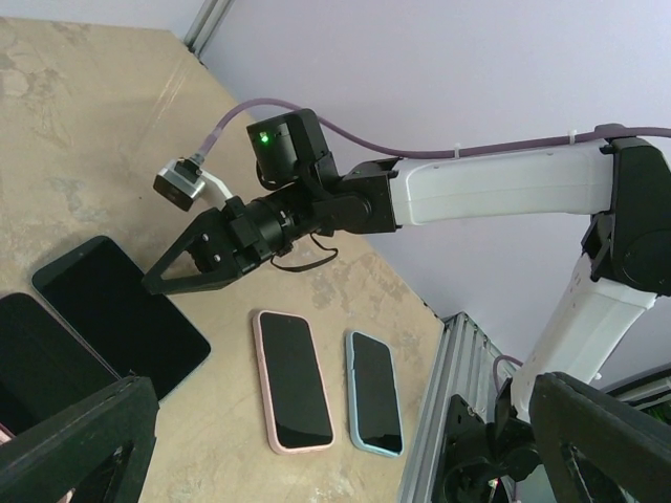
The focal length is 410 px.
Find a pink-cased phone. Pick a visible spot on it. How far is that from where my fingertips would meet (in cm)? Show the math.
Where the fingertips would meet: pixel (342, 397), depth ≈ 9.5 cm
Pink-cased phone: pixel (294, 393), depth ≈ 42.2 cm
Forward = object depth − fingertip depth = 42.2 − 9.5 = 32.7 cm
Right of the fingertips ≈ -4.6 cm
Down from the fingertips ≈ 11.1 cm
Straight-line distance = √(forward² + right² + down²) = √(32.7² + (-4.6)² + 11.1²) = 34.8 cm
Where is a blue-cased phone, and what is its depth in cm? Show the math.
Pixel: (374, 393)
Edges: (369, 335), (377, 453)
Apparent size = √((377 − 369)² + (453 − 335)²) = 118 px
Actual size ≈ 15.0 cm
Depth = focal length × actual size ÷ apparent size = 410 × 15.0 ÷ 118 = 52.1 cm
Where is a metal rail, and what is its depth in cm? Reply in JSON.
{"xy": [428, 438], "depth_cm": 53.6}
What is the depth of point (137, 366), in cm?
33.7
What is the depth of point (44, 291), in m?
0.32
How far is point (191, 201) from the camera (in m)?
0.38
